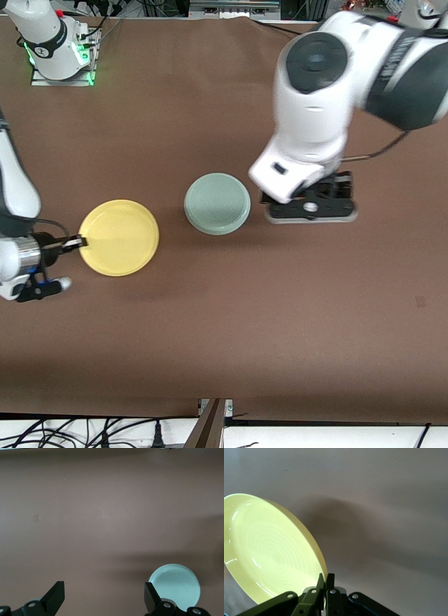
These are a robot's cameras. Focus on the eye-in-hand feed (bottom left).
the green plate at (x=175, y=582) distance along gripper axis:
11 in
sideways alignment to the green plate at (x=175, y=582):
right: 9 in
